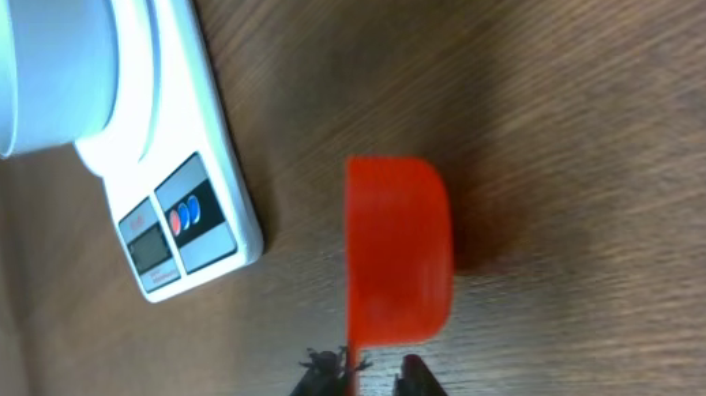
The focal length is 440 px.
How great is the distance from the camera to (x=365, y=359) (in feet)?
0.62

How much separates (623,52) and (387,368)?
5.55 inches

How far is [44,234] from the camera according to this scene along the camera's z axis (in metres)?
0.60

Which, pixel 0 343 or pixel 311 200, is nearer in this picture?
pixel 311 200

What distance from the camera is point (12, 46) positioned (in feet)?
0.66

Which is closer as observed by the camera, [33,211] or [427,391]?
[427,391]

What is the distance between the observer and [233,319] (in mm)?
267

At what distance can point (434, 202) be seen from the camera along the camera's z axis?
4.70 inches

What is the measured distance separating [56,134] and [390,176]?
20.6 cm

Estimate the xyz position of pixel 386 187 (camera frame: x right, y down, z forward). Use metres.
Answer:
(0.009, -0.003, 0.118)

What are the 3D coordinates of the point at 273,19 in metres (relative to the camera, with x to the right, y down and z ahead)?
(-0.037, -0.083, 0.210)

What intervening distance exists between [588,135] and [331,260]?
11.8cm

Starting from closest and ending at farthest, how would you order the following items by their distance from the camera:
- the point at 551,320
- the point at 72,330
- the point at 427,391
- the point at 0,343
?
the point at 427,391 → the point at 551,320 → the point at 72,330 → the point at 0,343

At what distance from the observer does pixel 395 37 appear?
0.16m

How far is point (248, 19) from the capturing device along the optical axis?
224 millimetres

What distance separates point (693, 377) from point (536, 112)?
81mm

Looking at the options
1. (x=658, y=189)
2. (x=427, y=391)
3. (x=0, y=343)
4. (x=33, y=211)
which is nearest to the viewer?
(x=427, y=391)

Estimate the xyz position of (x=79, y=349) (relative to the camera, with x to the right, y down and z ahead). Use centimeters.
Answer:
(-33.0, 18.3, 54.0)

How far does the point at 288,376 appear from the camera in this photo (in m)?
0.23

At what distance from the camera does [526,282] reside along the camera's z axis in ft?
0.44

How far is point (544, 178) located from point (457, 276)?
4.6 centimetres

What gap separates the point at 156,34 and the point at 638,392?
258 mm
